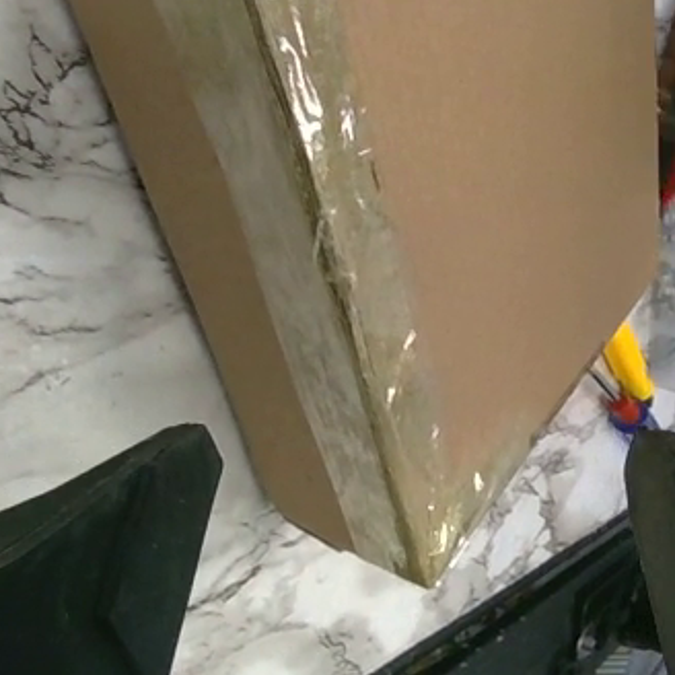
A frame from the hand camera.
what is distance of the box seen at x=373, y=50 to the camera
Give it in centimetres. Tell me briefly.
The estimated depth of the box seen at x=373, y=50 from the camera is 16.8 centimetres.
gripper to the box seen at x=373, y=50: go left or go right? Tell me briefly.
With the gripper as reference, the box seen at x=373, y=50 sits to the left.
